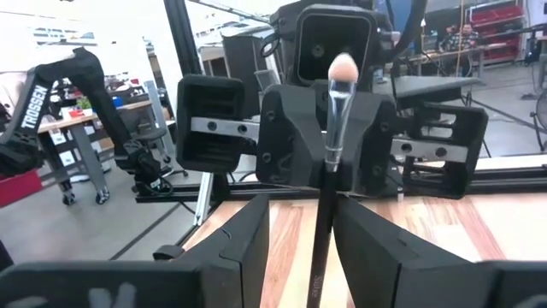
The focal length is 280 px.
Measure the gap from the fingertips to the silver ferrule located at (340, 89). Measure in centimetres. A rough figure will do. -> 5
Say whether the makeup brush located at (343, 69) is less than 2.2 cm from the pincer tips. True or false? -> False
